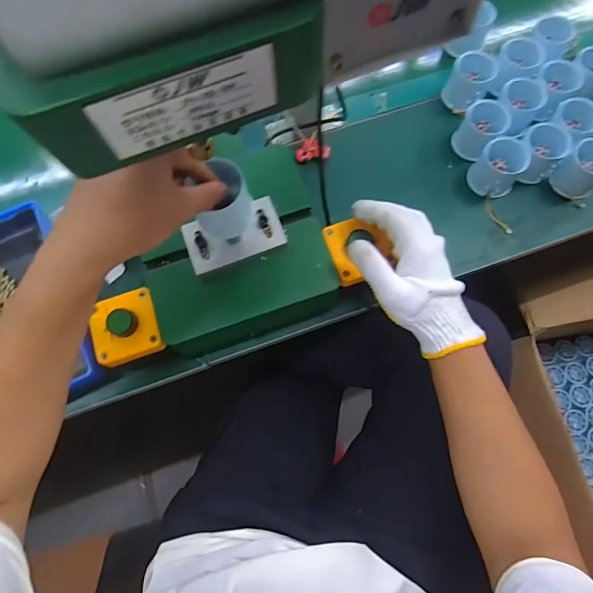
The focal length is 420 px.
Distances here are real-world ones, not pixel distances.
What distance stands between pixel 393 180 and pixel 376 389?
0.910 feet

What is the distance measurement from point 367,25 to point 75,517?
52.58 inches

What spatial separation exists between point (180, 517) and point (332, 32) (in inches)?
21.80

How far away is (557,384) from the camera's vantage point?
109.3cm

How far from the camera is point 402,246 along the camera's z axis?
0.400 metres

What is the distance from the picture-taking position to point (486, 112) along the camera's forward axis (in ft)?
1.728

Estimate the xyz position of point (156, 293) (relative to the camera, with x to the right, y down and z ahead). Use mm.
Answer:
(-149, -3, 441)

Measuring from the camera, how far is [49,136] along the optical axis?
0.558 ft

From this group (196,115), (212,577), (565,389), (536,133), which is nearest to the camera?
(196,115)

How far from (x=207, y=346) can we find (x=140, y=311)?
0.089m

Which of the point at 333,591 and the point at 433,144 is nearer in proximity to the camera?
the point at 333,591

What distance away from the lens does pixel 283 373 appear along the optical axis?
606 millimetres

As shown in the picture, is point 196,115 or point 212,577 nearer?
point 196,115

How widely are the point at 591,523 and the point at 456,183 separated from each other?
0.592 metres

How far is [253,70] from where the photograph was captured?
6.80 inches

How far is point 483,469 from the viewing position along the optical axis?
40.5 centimetres

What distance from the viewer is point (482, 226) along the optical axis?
52.0cm

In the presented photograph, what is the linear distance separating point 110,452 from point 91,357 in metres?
0.914

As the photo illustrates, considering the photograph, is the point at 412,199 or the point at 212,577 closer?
the point at 212,577

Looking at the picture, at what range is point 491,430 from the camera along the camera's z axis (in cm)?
40.1

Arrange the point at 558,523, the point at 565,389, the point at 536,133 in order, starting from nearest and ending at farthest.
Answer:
the point at 558,523, the point at 536,133, the point at 565,389

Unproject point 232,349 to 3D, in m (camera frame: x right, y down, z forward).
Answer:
(-0.076, 0.062, 0.491)

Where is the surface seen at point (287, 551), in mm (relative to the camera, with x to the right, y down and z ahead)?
(-10, 281, 458)
